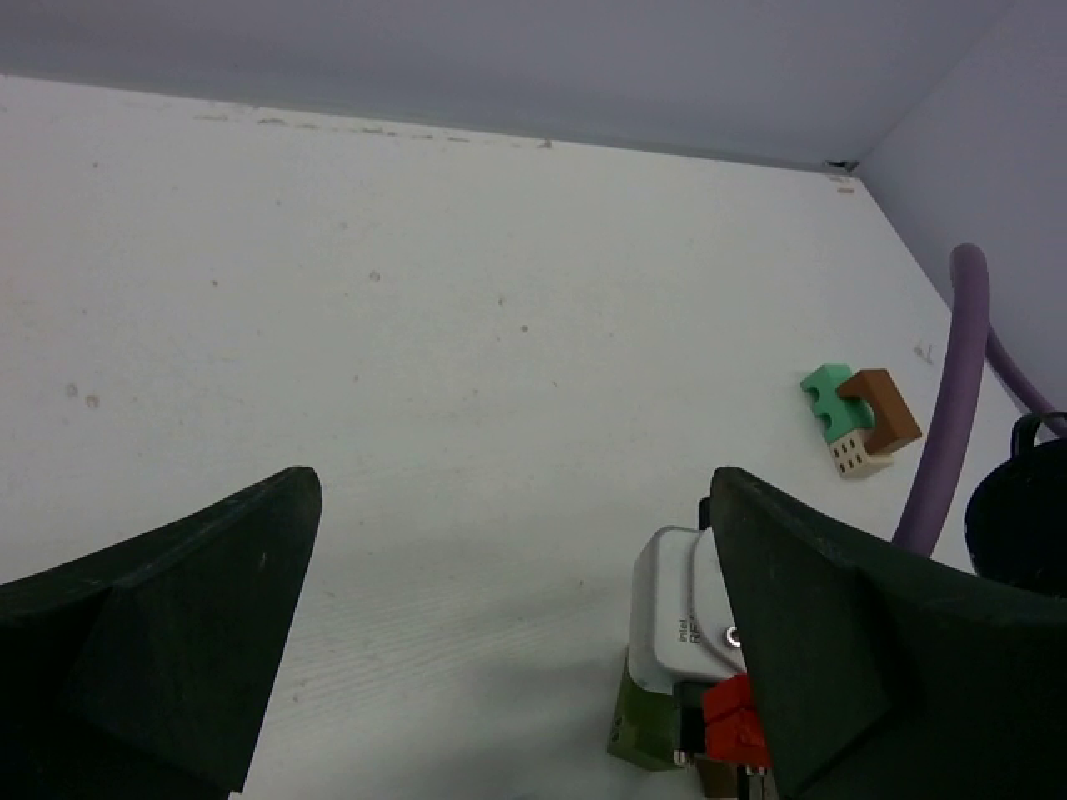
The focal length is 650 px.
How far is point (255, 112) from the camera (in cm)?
47.4
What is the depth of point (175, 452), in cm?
33.2
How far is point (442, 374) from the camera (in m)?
0.420
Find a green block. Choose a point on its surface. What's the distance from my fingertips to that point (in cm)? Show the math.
Where the fingertips would meet: at (508, 512), depth ≈ 14.8 cm
Green block: at (842, 415), depth ≈ 51.8 cm
Forward = object depth − fingertip depth = 51.8 − 14.8 = 37.0 cm
Right of the fingertips ≈ 24.8 cm
Down from the fingertips ≈ -1.6 cm
Distance = √(forward² + right² + down²) = √(37.0² + 24.8² + (-1.6)²) = 44.6 cm
